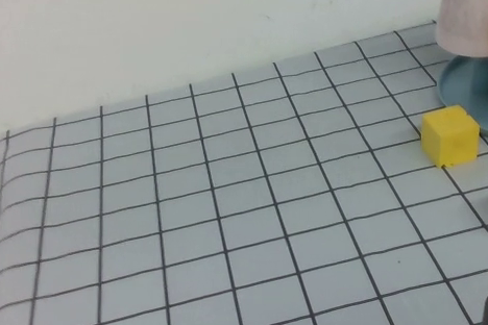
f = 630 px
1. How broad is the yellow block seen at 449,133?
5.0 centimeters
